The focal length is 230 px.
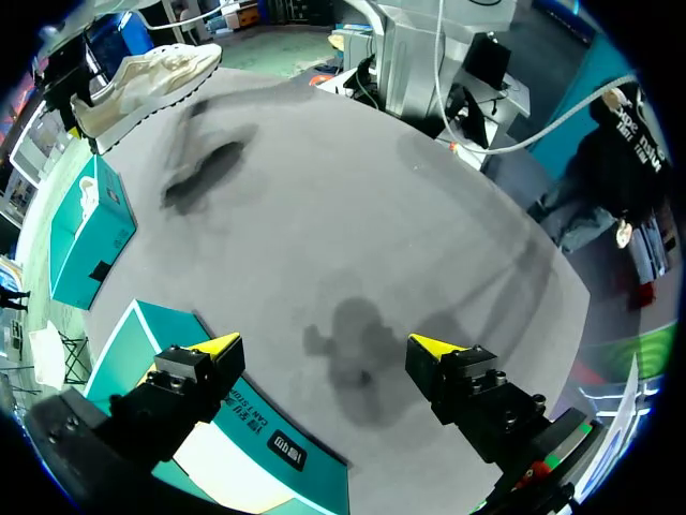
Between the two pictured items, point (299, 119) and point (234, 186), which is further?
point (299, 119)

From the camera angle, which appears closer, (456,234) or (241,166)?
(456,234)

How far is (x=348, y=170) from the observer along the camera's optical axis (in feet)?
1.376

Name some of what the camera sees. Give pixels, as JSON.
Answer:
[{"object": "shoe", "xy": [146, 79]}]

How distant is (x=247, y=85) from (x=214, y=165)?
39.9 centimetres

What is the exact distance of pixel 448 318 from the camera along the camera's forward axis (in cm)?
32.5

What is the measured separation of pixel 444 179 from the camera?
41.1 cm

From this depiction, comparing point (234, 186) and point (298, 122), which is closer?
point (234, 186)

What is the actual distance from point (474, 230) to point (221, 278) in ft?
1.540

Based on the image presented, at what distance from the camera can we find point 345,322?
12.95 inches

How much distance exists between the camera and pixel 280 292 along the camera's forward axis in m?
0.345

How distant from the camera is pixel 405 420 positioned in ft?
0.897

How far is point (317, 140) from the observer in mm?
450

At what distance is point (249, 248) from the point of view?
370 millimetres

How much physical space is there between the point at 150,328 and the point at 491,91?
1.330m

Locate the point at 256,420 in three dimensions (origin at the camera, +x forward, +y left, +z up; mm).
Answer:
(222, 100, -208)

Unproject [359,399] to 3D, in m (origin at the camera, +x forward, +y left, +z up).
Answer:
(0.289, -0.036, -0.213)

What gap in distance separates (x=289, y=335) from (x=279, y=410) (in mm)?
125
